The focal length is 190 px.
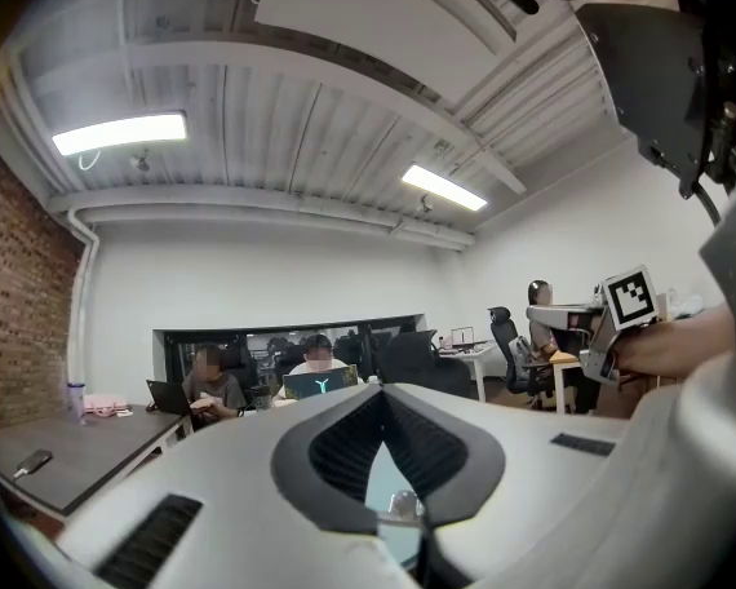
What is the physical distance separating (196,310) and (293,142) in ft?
6.152

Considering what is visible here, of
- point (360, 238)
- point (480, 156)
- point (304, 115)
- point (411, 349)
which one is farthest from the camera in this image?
point (360, 238)

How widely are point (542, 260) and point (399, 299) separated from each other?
2.061 meters

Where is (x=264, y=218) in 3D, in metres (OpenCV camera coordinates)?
(-1.001, -0.725, 1.663)

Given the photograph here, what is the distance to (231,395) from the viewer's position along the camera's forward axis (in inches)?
46.20

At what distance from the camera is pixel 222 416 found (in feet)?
3.418

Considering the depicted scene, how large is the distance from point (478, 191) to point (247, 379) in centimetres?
367.0

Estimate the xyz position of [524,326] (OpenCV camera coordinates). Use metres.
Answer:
(2.162, 0.449, 2.244)

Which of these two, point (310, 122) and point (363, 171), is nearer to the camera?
point (310, 122)

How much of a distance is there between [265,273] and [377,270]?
58.00 inches

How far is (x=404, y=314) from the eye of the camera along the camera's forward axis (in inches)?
109.51

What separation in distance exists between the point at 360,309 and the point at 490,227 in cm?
232.3

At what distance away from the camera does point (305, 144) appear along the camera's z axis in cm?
146.2

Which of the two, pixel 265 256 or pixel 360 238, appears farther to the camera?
pixel 360 238

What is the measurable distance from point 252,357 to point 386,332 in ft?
5.806

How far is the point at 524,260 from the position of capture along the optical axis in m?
2.228

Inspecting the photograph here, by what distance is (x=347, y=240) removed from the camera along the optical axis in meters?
2.596

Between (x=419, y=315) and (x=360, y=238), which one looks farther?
(x=419, y=315)

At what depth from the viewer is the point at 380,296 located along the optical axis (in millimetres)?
2658

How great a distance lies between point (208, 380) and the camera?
44.52 inches

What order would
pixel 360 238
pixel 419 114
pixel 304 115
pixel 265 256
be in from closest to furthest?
pixel 419 114 → pixel 304 115 → pixel 265 256 → pixel 360 238

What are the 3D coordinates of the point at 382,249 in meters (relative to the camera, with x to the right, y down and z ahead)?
(0.222, -0.667, 2.843)

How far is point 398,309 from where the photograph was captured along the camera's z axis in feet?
9.016
